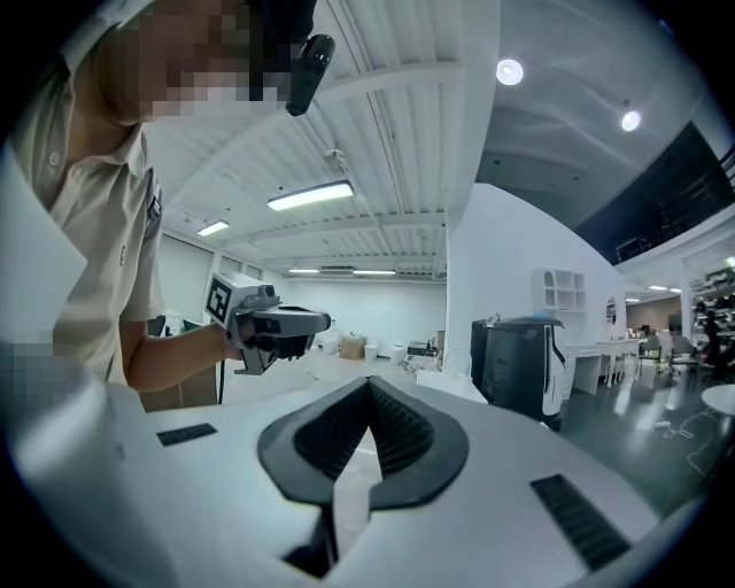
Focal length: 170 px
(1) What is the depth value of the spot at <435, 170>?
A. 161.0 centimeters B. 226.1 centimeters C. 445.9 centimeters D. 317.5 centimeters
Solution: A. 161.0 centimeters
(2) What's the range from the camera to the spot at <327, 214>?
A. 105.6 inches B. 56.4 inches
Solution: A. 105.6 inches
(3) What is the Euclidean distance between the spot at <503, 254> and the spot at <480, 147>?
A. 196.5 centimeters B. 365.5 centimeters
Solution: A. 196.5 centimeters
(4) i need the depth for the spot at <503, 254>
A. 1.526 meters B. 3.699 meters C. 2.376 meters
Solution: C. 2.376 meters
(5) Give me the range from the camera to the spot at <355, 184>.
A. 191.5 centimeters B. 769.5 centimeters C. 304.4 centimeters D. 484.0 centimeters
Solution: A. 191.5 centimeters
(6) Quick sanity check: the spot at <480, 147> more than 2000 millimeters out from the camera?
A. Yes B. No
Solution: B. No
